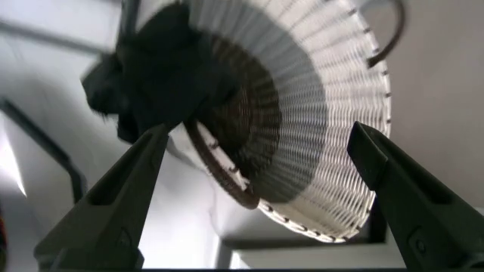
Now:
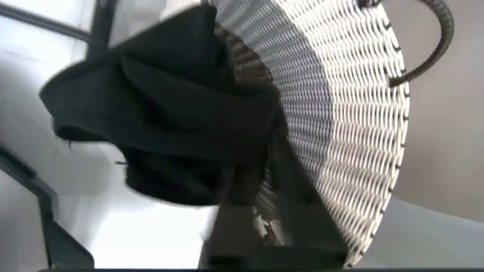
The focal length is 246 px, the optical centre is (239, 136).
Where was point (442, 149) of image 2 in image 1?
[459, 140]
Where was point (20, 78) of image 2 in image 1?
[61, 92]
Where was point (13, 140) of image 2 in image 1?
[55, 142]
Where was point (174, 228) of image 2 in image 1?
[191, 225]
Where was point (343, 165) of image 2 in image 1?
[339, 149]
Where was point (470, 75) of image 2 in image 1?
[481, 63]
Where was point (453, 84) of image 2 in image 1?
[464, 74]
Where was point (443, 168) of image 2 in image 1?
[463, 160]
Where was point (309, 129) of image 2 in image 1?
[308, 121]
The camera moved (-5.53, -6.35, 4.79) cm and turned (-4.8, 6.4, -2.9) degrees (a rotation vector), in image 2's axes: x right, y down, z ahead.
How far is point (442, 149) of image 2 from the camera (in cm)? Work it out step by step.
In image 1: (459, 140)
Lens distortion: too large to triangulate
Estimated depth ~ 80.2 cm
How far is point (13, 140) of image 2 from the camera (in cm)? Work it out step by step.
In image 1: (55, 142)
Lens distortion: small
Corrected for the turn = (55, 142) rotated by (4.8, -6.4, 2.9) degrees = (8, 110)
Disparity in y = 110 - 140 = -30 px
Pixels from centre = 110 - 136 = -26 px
Depth = (focal length * move down - pixels from centre * move ahead) / disparity = (246 * (-6.35) - (-26) * 4.79) / (-30) = (-1562.1 - (-124.54)) / (-30) = -1437.56 / (-30) = 47.9 cm
